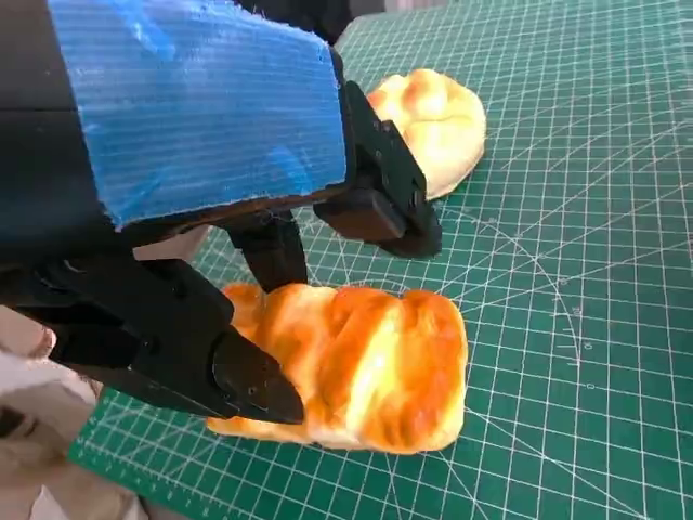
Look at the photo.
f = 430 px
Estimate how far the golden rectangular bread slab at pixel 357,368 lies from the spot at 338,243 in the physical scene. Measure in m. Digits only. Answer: 0.112
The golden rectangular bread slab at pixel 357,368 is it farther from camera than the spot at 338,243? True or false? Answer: False.
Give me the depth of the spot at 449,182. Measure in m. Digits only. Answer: 0.220
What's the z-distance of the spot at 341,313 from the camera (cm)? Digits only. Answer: 14.3
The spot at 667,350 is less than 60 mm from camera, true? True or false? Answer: False.
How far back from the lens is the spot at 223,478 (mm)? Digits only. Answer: 169
